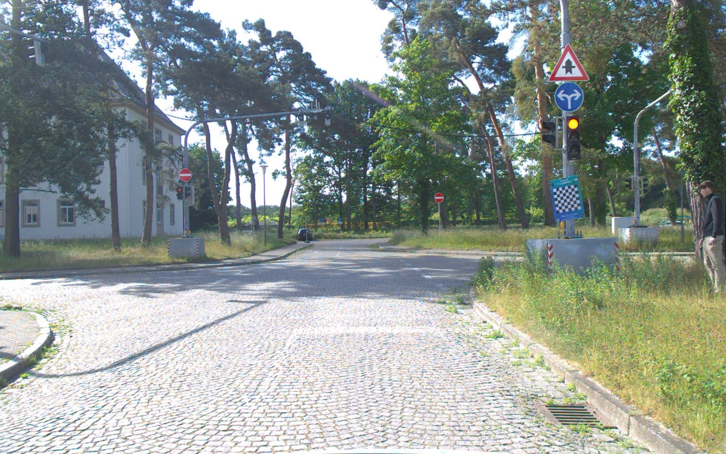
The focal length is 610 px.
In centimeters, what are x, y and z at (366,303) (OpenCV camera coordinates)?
(-5, 151, 1206)

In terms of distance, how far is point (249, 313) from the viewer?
11.3 meters

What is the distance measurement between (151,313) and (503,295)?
674 cm

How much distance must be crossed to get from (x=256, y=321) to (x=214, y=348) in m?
2.27

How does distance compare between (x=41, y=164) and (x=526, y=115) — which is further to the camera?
(x=526, y=115)

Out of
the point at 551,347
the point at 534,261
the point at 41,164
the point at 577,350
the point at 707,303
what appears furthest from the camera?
the point at 41,164

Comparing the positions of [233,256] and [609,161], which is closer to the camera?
[233,256]

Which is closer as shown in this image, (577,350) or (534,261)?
(577,350)

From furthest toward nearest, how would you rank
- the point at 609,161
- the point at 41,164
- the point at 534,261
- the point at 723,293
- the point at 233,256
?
the point at 609,161
the point at 233,256
the point at 41,164
the point at 534,261
the point at 723,293

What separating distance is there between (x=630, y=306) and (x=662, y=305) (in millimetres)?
462

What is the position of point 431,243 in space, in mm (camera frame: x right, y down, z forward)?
(3992, 1213, 39207)

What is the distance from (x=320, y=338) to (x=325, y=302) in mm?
3971

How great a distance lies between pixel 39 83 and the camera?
25655mm

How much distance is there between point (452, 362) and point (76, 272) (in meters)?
20.8

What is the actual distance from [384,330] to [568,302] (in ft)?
8.73

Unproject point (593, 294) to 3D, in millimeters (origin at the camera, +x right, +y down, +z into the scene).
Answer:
(3119, 939, 8504)

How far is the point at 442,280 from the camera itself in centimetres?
1680

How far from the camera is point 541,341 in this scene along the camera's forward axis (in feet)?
25.3

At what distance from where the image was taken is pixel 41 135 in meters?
26.9

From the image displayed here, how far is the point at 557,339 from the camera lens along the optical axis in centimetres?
734

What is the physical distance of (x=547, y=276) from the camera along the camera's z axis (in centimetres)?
1011

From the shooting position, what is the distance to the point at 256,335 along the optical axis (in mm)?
8837

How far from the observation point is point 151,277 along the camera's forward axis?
2005 centimetres
